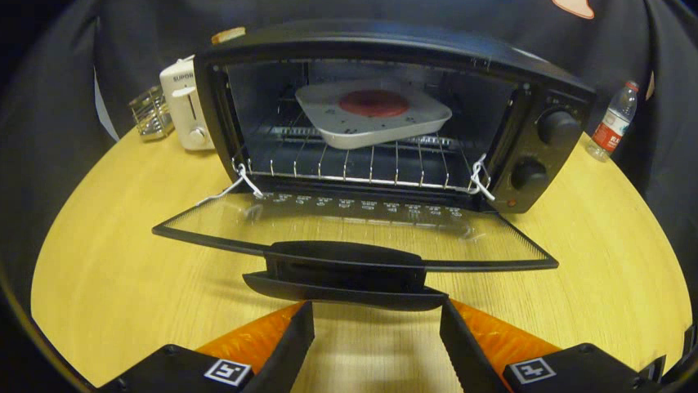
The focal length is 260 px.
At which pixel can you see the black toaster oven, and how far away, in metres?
(391, 42), 0.134 metres

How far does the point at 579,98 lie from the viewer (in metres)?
0.129

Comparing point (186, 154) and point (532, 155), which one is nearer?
point (532, 155)

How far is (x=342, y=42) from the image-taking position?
0.450ft

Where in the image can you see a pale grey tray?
(415,124)

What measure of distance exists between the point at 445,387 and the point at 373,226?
18.9 cm

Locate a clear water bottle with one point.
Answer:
(613, 122)

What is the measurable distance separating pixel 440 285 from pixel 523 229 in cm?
13.8

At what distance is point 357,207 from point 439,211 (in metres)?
0.090

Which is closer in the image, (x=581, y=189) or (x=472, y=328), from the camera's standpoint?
(x=472, y=328)

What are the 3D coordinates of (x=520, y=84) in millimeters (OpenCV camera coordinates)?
(118, -93, 141)

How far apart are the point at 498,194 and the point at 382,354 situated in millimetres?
203

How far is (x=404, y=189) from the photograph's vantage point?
0.262 m

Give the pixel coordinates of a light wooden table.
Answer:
(121, 292)

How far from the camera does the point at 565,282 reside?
7.50 inches

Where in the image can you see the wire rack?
(358, 165)

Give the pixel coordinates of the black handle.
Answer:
(346, 277)

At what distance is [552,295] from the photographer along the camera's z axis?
0.182 metres

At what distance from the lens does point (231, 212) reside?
27.9 cm

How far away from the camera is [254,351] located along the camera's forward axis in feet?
0.283

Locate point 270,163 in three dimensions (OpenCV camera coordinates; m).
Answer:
(-0.089, -0.043, 0.285)

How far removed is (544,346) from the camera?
6.8 cm
